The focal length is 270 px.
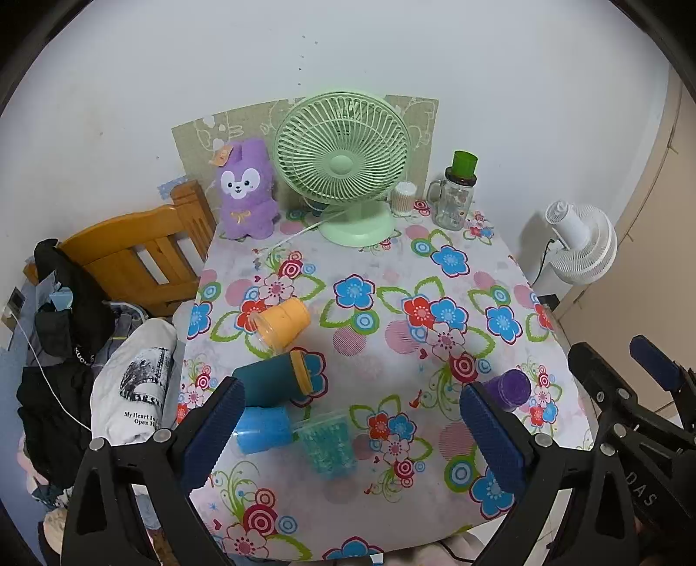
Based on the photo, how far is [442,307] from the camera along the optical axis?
1.538 ft

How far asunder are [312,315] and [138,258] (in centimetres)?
64.2

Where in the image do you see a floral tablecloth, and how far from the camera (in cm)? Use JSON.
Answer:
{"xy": [383, 270], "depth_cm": 52.1}

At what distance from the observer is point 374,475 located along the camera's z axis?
12.20 inches

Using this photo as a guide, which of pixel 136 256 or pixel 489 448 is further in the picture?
pixel 136 256

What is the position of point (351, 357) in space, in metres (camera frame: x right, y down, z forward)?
(0.002, 0.085, 0.415)

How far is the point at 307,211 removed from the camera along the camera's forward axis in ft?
2.099

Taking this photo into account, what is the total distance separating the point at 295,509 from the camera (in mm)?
278

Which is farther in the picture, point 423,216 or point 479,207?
point 479,207

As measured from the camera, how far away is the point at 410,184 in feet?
1.915

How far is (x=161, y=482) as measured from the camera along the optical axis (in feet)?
0.147

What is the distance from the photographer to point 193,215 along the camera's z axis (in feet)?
1.792

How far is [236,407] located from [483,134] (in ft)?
2.443

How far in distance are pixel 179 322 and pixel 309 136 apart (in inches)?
23.98

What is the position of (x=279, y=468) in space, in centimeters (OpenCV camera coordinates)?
(-9.9, 23.0, 31.2)

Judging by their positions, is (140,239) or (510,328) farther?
(140,239)

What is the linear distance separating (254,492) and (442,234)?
62.7cm

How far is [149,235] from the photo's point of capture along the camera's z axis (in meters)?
0.559
